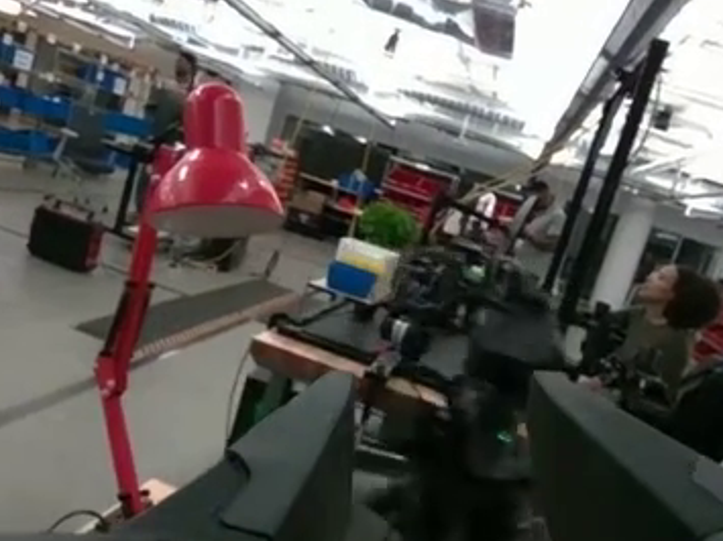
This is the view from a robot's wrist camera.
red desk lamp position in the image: (176, 184)
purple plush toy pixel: not visible
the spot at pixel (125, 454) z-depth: 0.67 metres
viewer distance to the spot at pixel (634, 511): 0.07 metres
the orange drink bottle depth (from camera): no orange drink bottle visible
